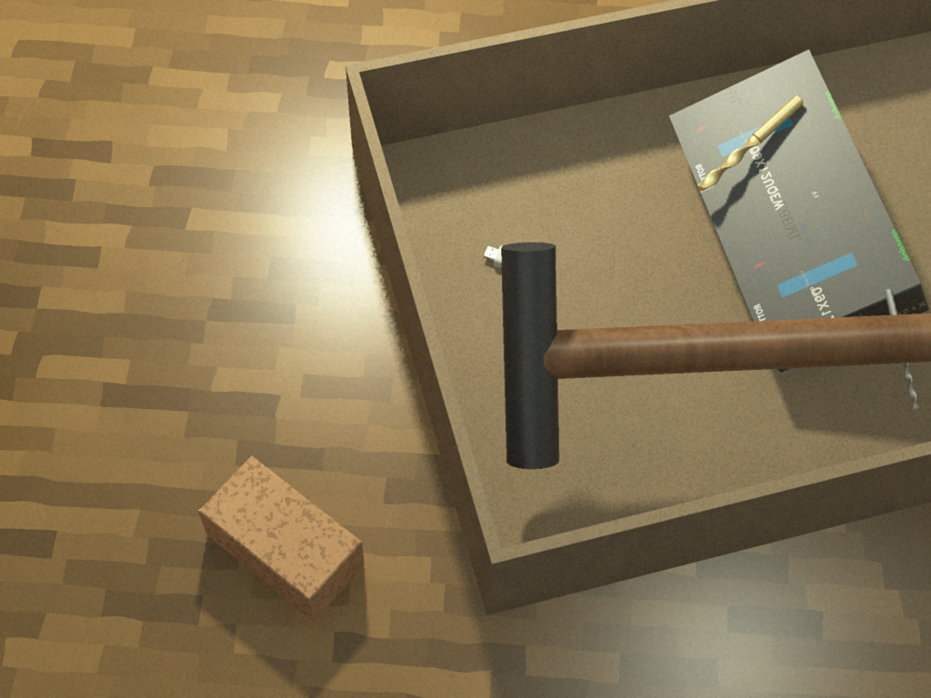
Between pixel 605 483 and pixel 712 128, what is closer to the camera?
pixel 605 483

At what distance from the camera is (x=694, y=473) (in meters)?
0.797

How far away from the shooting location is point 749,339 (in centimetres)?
74.4

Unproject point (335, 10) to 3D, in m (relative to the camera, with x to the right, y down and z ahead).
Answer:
(-0.082, -0.213, 0.946)

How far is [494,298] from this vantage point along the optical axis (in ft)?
2.774

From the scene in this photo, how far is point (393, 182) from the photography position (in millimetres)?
882

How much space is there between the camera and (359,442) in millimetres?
805

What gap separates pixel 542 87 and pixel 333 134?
0.128m

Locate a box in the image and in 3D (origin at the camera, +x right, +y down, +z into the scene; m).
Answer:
(283, 538), at (-0.090, 0.093, 0.742)

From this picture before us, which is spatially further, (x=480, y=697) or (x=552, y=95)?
(x=552, y=95)

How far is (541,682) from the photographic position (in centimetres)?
74.6

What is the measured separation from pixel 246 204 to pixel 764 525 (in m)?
0.348

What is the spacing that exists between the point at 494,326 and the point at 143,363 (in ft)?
0.636

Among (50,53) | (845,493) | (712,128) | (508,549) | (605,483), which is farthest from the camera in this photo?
(50,53)

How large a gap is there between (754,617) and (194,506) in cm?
29.4

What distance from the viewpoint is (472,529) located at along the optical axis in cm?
73.9

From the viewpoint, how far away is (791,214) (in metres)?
0.816

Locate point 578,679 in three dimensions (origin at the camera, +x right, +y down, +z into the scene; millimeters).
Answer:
(56, 164, 747)
